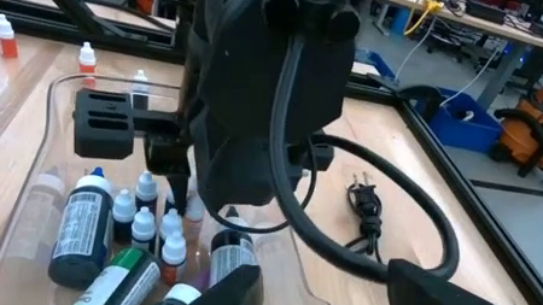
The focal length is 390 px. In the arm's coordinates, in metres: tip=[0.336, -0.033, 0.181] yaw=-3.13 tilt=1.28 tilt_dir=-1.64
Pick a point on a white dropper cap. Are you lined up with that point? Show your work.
White dropper cap: at (144, 227)
Where the gripper would land if lowered straight down: below the image
Offset right in the image ≈ -0.090 m
Offset up in the image ≈ 0.153 m
Image right, in the arm's axes = (cos(yaw), sin(yaw)) = (cos(-3.13), sin(-3.13)) = (-1.000, -0.012)
Image up, in the arm's axes = (-sin(yaw), cos(yaw)) = (0.012, -1.000)
Move = offset right * image right + offset up * image up = -0.090 * (-1.000, -0.012) + 0.153 * (0.012, -1.000) = (0.092, -0.152) m
Goal = tip + move = (0.336, -0.033) + (0.092, -0.152) = (0.428, -0.185) m
Length of the move = sqrt(0.092^2 + (-0.152)^2) = 0.178 m
Lined up (within 0.02 m)? 0.178 >= 0.02, so no
